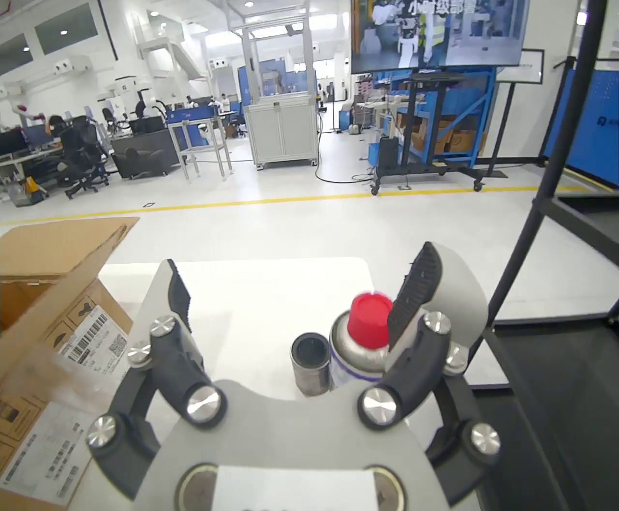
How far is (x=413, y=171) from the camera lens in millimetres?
2360

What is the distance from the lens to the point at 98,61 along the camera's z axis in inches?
169.34

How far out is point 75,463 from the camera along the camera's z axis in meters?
0.222

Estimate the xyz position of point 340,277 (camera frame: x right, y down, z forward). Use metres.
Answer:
(0.083, 0.063, 0.459)

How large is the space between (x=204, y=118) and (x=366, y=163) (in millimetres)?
2297

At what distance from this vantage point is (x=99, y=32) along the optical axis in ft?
13.369

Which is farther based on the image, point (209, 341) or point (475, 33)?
point (475, 33)

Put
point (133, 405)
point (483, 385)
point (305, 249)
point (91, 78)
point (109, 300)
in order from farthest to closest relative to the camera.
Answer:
point (91, 78) > point (305, 249) > point (483, 385) > point (109, 300) > point (133, 405)

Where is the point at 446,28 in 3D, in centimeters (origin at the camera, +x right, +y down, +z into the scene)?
(138.7, -202.1, 192.1)

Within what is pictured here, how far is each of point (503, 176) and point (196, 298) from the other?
10.099ft

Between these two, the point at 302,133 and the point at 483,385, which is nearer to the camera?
the point at 483,385

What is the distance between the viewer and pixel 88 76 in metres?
4.395

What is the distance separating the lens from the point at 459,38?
1937 mm

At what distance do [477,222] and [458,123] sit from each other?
62.54 inches

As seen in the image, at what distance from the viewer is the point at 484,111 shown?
2254mm

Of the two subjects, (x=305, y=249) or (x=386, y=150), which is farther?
(x=386, y=150)

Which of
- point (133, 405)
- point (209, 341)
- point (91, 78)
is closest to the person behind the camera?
point (133, 405)

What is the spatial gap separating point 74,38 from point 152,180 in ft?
12.597

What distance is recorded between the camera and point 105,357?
280mm

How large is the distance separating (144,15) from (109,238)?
6755 mm

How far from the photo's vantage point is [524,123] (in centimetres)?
226.5

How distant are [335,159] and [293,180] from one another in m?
0.991

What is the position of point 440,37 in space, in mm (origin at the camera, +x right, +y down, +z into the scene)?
(1353, -1956, 1970)
